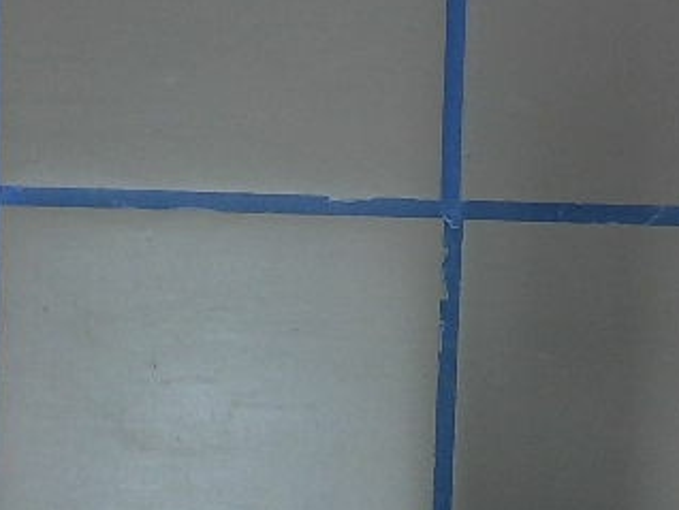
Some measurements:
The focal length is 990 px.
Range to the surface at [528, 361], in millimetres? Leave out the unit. 506
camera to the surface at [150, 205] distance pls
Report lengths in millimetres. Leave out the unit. 517
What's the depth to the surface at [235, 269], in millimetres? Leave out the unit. 514
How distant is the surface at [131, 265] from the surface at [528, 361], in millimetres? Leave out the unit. 211
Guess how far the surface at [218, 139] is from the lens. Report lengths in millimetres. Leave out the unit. 515
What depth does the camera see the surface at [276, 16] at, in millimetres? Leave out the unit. 513
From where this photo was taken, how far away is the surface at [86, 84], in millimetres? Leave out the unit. 518
